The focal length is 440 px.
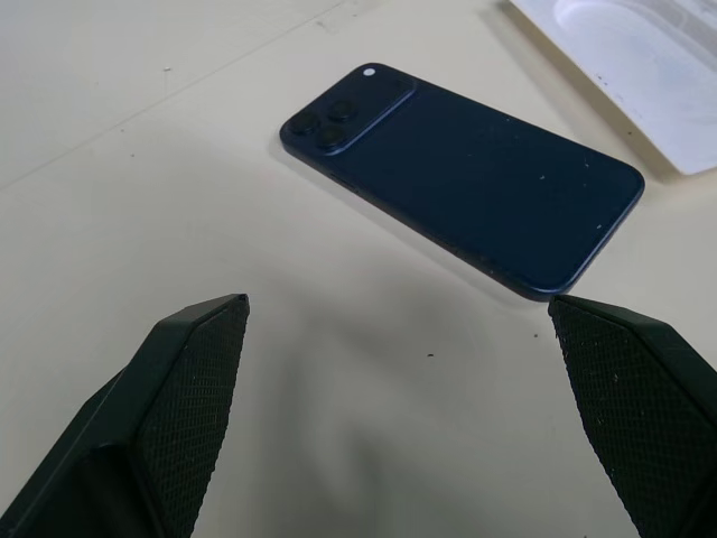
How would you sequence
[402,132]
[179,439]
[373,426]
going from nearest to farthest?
[179,439]
[373,426]
[402,132]

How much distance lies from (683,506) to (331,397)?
102mm

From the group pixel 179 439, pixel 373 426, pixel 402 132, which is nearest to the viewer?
pixel 179 439

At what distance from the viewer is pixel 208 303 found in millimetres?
92

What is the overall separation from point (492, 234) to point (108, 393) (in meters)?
0.139

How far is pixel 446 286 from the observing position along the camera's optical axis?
16.7 cm

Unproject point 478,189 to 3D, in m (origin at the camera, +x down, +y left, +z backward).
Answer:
(-0.034, -0.047, -0.180)

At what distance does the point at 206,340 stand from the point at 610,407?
0.073m

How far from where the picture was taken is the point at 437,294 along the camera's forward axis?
16.6cm

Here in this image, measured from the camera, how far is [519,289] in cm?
15.7

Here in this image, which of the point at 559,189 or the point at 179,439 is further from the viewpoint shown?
the point at 559,189

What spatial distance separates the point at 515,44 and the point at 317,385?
0.216m

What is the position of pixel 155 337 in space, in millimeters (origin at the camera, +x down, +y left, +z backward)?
(11, 34, -72)

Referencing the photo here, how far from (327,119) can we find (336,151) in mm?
25

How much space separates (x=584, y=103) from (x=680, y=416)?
0.190 metres

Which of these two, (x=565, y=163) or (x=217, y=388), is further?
(x=565, y=163)

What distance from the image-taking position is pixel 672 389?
6.3 cm

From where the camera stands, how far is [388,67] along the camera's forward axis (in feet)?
0.756

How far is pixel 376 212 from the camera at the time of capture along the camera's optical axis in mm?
196

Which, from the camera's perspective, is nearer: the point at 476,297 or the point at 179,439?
the point at 179,439

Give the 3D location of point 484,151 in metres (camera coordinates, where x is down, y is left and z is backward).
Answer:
(-0.052, -0.053, -0.191)

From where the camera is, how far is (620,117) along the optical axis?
20.2 centimetres

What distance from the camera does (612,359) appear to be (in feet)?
0.256
